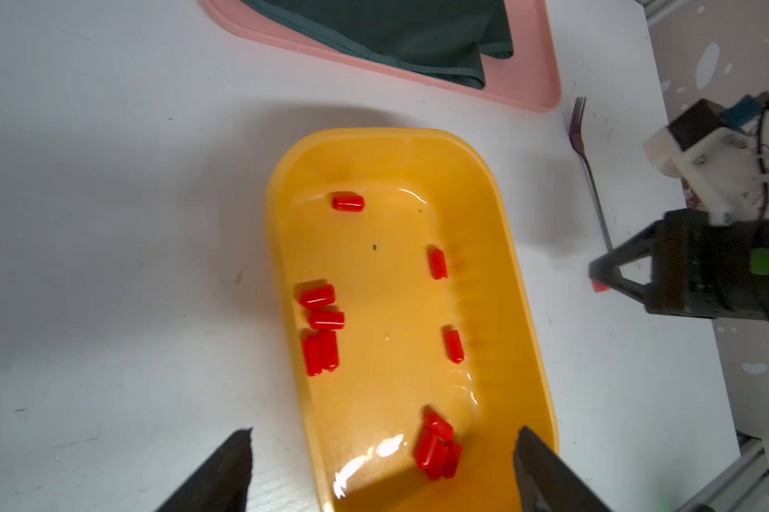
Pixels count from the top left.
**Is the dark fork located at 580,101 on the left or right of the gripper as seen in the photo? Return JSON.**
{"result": "right"}

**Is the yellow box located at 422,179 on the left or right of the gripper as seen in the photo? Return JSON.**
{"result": "right"}

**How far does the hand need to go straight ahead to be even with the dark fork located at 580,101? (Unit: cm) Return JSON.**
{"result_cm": 36.5}

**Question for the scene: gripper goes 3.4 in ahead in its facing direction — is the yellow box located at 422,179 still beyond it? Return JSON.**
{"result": true}

